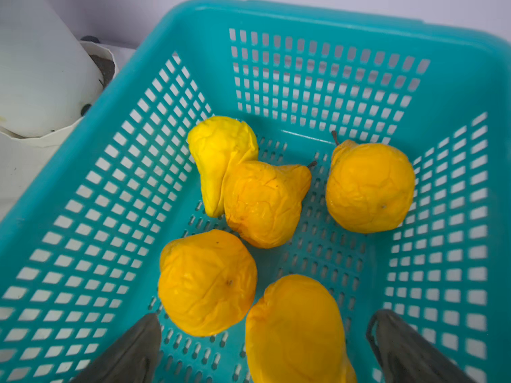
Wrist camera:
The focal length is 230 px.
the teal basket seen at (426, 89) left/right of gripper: right
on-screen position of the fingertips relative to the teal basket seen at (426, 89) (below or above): below
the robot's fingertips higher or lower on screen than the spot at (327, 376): higher
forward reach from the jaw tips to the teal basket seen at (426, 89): 5.1 in
